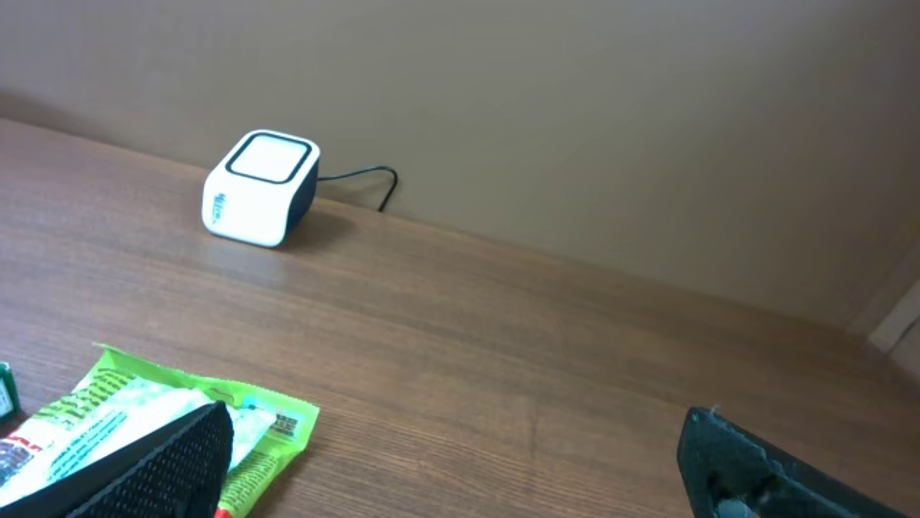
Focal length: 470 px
| the larger green snack pouch at (101, 417) z-depth (centimetres) | 23 |
| gripper lateral delta to the larger green snack pouch at (101, 417) (centimetres; count left as positive) | 18 |
